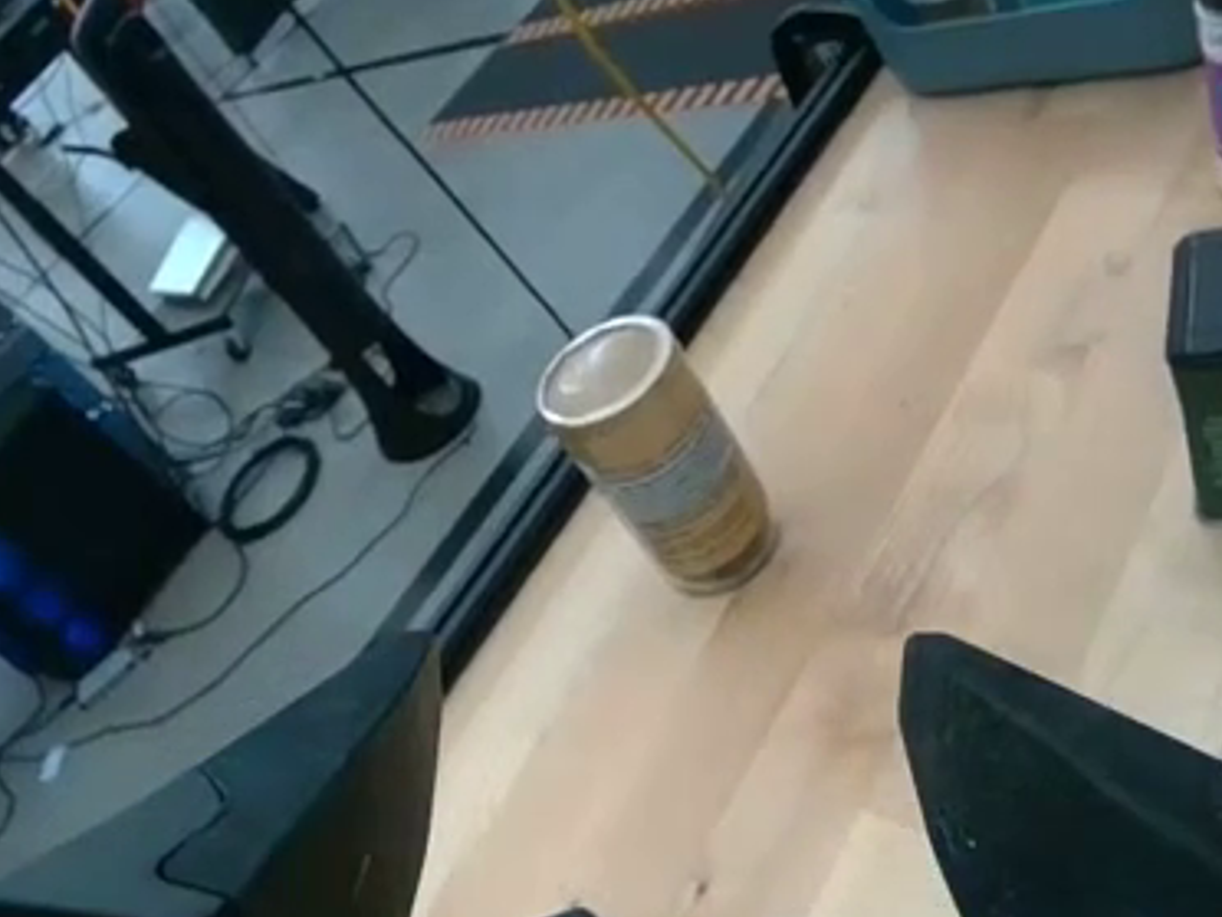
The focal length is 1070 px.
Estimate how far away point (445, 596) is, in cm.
51.5
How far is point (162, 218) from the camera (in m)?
3.45
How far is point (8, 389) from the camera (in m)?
2.20
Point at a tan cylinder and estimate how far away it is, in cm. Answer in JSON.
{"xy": [629, 405], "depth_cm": 38.3}
